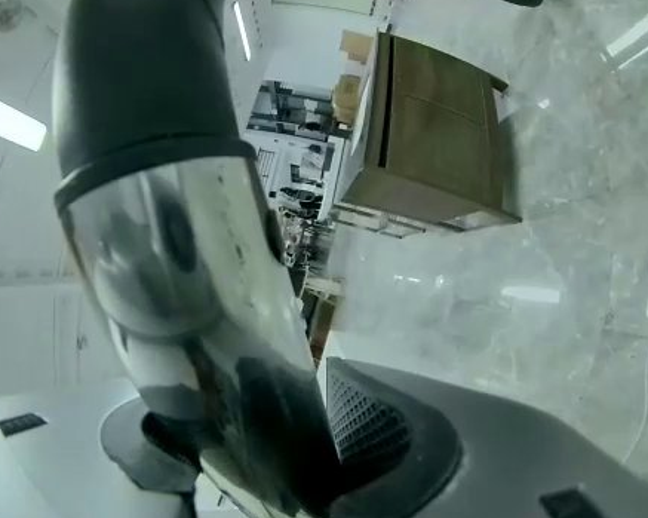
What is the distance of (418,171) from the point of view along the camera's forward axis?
78.6 cm

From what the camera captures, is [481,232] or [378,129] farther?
[481,232]

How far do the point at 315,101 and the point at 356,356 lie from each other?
7851 mm

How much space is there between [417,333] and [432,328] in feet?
0.540

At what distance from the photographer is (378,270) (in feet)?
8.262

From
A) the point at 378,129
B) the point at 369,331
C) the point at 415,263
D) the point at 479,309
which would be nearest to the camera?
the point at 378,129

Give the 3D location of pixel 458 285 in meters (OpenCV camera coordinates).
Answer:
(0.745, 0.147, 1.193)

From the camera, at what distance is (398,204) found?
106.4cm

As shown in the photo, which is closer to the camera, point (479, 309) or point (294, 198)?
point (479, 309)

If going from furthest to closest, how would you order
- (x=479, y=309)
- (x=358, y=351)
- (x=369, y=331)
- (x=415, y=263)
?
(x=369, y=331) > (x=415, y=263) > (x=358, y=351) > (x=479, y=309)

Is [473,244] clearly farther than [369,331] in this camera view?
No

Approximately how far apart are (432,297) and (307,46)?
6.064m

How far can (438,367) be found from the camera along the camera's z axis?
1.153m

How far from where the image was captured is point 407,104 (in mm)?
793

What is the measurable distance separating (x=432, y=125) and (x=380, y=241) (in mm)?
1920

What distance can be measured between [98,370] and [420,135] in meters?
3.664

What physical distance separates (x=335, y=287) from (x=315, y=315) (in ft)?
2.369

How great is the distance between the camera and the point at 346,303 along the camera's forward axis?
3524mm

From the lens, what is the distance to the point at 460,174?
805 mm

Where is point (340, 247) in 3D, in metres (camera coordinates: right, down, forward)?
(0.311, -0.222, 4.286)

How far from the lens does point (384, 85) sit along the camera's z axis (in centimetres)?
78.6

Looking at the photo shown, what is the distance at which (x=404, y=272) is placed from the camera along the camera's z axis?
1.909 metres

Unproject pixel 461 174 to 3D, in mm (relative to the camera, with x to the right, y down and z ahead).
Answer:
(544, -316, 805)
